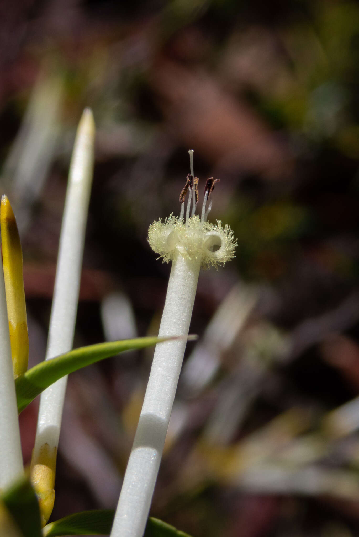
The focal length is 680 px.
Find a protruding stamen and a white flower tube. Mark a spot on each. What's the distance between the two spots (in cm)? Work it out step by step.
Protruding stamen: pixel (206, 196), depth ≈ 3.9 cm
White flower tube: pixel (63, 308), depth ≈ 3.7 cm
Difference in the image plane ≈ 1.0 cm
Depth difference = 3.9 − 3.7 = 0.2 cm
Total distance = √(difference in the image plane² + depth difference²) = √(1.0² + 0.2²) = 1.0 cm
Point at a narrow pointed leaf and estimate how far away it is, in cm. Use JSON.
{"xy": [71, 365], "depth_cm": 3.1}
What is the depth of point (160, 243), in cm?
3.7
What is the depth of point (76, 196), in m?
0.038
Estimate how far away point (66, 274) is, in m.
0.037
